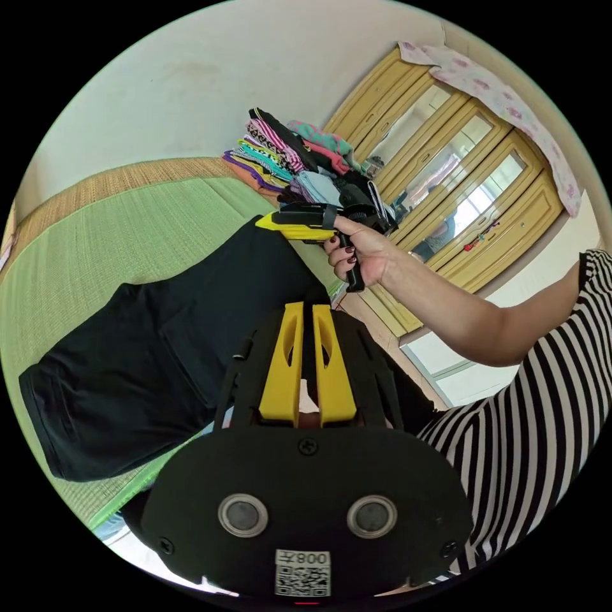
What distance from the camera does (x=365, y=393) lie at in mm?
68

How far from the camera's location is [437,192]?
3.167ft

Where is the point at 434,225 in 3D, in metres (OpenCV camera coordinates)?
(0.971, -0.679, 1.109)

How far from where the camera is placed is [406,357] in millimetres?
1777

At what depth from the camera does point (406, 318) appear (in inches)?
65.62

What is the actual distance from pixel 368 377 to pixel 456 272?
1684mm

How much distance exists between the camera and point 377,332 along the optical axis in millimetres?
1698

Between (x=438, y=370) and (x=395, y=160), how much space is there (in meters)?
2.10

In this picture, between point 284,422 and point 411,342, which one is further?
point 411,342

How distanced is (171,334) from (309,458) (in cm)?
35.1

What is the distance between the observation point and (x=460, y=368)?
1.49 m

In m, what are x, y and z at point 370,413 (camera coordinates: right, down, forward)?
(0.023, 0.039, 0.060)

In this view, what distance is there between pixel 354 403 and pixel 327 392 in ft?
0.04

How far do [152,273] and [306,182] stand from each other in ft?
2.09

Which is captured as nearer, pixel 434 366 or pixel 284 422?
pixel 284 422

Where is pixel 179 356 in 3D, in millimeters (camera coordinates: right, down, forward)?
(-239, 81, 269)

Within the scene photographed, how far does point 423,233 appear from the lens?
1188 mm

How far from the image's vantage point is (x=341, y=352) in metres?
0.09

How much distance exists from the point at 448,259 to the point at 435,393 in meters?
1.64

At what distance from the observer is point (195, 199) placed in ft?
1.60

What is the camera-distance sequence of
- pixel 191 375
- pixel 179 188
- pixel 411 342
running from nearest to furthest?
pixel 191 375 → pixel 179 188 → pixel 411 342

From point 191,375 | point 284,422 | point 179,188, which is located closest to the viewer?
point 284,422

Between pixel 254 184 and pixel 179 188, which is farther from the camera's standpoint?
pixel 254 184
